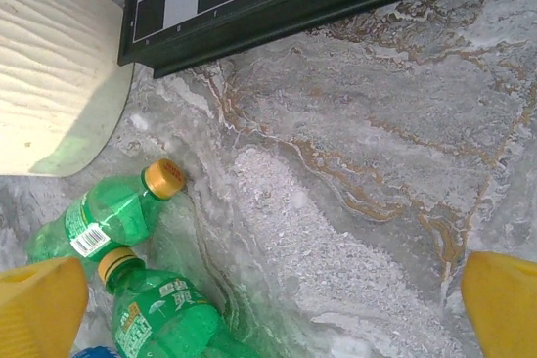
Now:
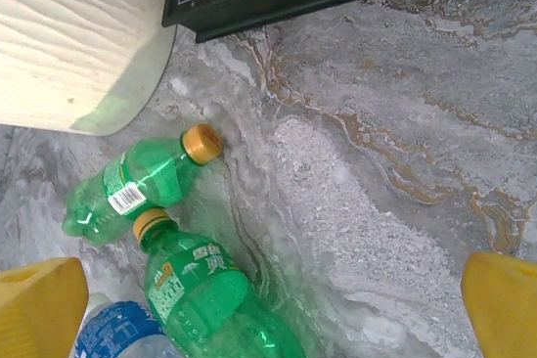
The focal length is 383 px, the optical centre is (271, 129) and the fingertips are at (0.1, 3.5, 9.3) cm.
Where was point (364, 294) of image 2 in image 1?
[329, 315]
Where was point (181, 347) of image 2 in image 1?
out of view
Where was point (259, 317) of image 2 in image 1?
[229, 350]
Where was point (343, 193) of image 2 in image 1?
[303, 217]
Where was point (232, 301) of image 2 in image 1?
[201, 336]
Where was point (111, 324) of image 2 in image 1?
out of view
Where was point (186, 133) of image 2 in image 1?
[147, 169]
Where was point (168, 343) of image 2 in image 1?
out of view
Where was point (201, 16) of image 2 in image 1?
[156, 53]
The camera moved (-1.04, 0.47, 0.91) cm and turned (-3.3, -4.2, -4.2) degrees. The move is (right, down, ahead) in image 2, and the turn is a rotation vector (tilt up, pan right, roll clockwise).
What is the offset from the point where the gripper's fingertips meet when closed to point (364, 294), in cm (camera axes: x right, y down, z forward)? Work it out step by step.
Same point in image 1: (329, 315)
Lens distortion: small
Corrected for the turn = (329, 315) rotated by (3.3, 4.2, 4.2) degrees = (343, 295)
Shift in x = 343 - 364 = -21 px
Pixels from centre = 343 - 271 = 72 px
Depth = (focal length × move right - pixels from centre × move ahead) / shift = (383 × (-1.04) - 72 × 0.91) / (-21) = (-398.32 - 65.52) / (-21) = -463.84 / (-21) = 22.1 cm
Right of the camera = (x - centre x) × depth / focal length = (364 - 271) × 22.1 / 383 = 5.4 cm
Down from the camera = (y - centre y) × depth / focal length = (294 - 129) × 22.1 / 383 = 9.5 cm
Offset = (right, down, depth) - fingertips = (5.4, 9.5, 22.1) - (0.1, 3.5, 9.3) = (5.3, 6.0, 12.8) cm
Between the fingers? no
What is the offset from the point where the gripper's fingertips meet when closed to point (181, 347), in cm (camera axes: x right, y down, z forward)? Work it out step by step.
Same point in image 1: out of view, so can't triangulate
Estimated depth ≈ 22.6 cm
Right of the camera ≈ -5.4 cm
Down from the camera ≈ 13.0 cm
Offset = (right, down, depth) - fingertips = (-5.4, 13.0, 22.6) - (0.1, 3.5, 9.3) = (-5.5, 9.5, 13.3) cm
Between the fingers? no
